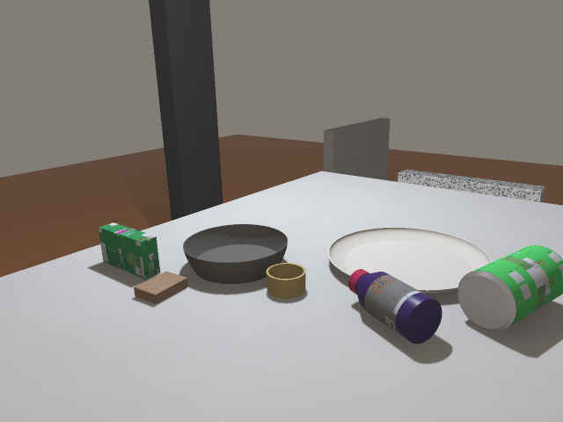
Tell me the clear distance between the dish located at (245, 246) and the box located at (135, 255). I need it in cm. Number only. 3
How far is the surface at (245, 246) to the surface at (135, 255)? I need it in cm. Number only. 17
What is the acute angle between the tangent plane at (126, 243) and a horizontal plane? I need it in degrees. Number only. 90
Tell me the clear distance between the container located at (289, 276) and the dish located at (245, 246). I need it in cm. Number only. 1
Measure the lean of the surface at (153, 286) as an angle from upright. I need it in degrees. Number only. 90
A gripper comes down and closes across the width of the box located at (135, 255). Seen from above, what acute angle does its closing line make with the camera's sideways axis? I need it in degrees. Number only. 51
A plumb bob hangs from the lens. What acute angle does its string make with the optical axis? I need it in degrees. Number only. 72
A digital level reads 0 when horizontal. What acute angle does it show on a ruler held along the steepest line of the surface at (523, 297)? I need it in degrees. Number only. 70
